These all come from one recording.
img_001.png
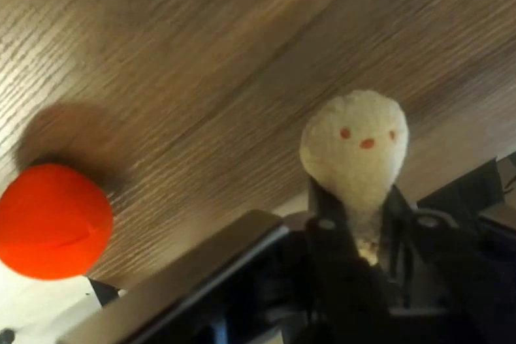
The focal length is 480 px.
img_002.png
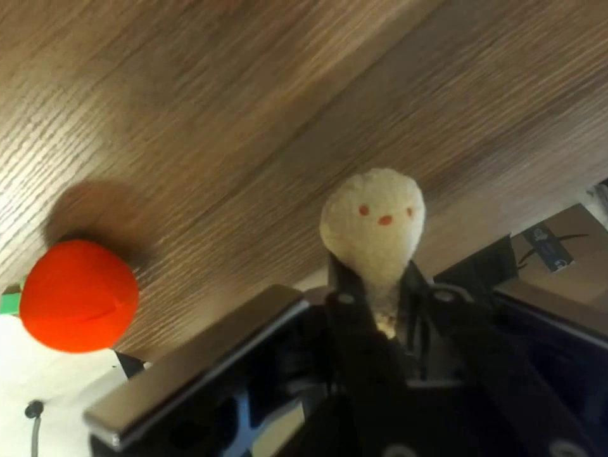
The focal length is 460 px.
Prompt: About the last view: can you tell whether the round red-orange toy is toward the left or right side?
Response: left

